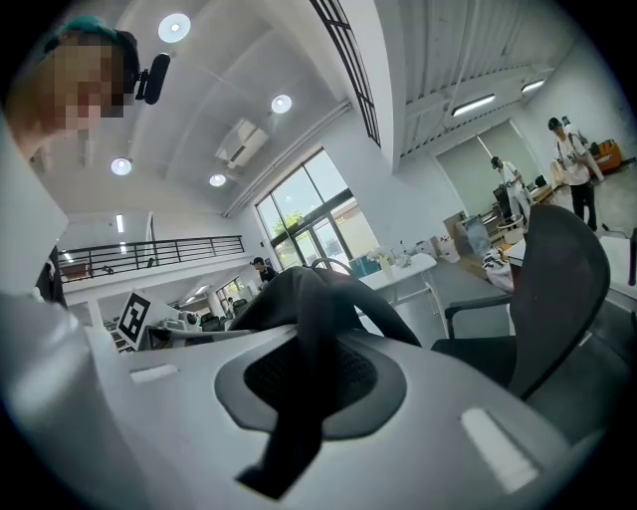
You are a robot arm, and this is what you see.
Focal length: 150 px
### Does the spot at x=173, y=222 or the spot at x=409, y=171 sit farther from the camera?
the spot at x=173, y=222

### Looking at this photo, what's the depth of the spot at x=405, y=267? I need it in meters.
approx. 1.24 m

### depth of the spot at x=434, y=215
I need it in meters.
approx. 3.05 m

